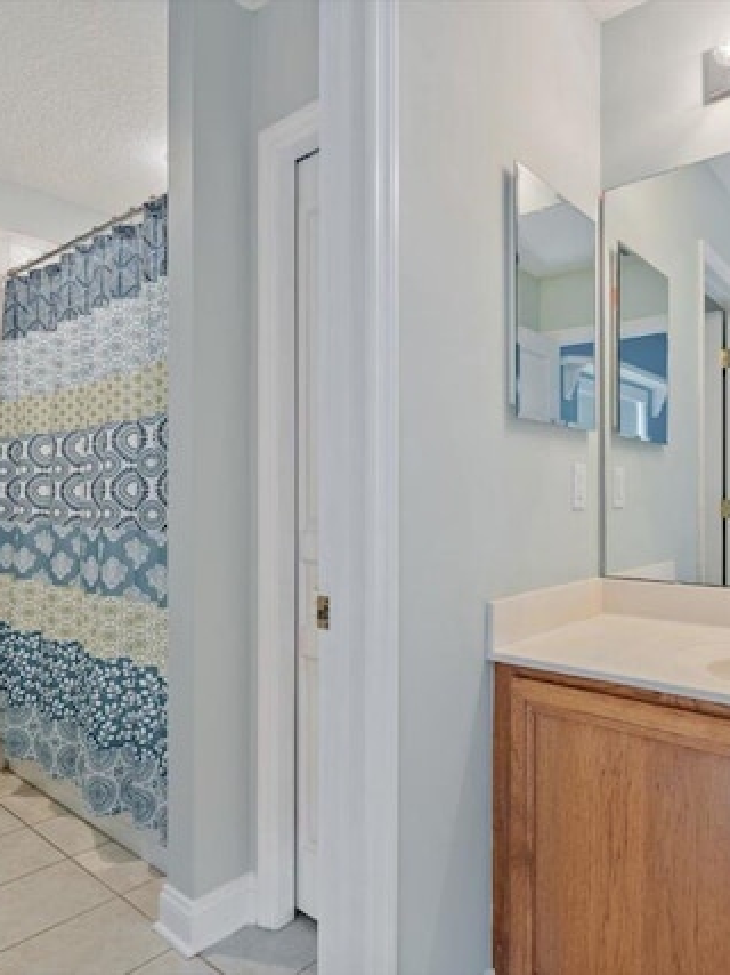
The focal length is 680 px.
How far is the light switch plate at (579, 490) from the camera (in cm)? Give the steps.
Edge pixels: (579, 462), (579, 511)
Real size ≈ 12.7 cm
Size in pixels = 511 − 462 = 49 px
Depth = focal length × real size / size in pixels = 680 × 12.7 / 49 = 176.2 cm
